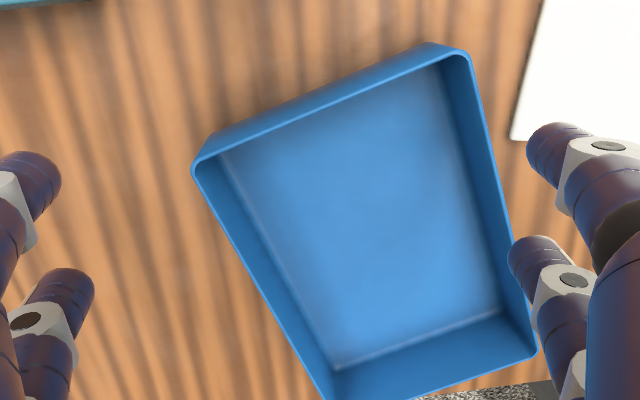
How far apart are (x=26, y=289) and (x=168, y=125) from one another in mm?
194

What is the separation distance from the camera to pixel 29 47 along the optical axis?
0.909ft

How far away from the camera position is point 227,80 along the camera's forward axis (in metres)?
0.295

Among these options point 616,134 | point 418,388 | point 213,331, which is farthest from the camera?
point 213,331

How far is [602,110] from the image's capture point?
31.5 cm

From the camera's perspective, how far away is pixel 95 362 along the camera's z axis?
0.391 meters

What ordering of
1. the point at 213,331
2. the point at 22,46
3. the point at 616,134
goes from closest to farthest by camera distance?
the point at 22,46 → the point at 616,134 → the point at 213,331

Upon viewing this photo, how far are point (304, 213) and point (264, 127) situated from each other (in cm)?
10.2

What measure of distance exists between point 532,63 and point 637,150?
172 millimetres

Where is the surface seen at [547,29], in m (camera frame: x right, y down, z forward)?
(0.155, -0.116, 0.288)

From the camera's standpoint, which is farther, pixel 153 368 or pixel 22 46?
pixel 153 368

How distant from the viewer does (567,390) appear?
137 mm

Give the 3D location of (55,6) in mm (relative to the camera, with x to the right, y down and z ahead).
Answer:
(-168, -123, 268)

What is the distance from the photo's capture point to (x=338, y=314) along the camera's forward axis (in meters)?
0.384

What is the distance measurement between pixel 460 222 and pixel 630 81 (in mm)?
158

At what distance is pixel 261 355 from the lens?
40.2 centimetres

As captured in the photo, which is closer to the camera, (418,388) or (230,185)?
(230,185)

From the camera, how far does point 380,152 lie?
322 millimetres

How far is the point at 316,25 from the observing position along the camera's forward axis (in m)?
0.284

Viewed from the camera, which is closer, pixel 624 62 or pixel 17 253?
pixel 17 253

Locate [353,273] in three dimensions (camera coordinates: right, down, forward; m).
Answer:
(0.029, 0.064, 0.366)

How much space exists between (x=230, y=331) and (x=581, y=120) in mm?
339

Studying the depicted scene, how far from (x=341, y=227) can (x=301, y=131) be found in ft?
0.286
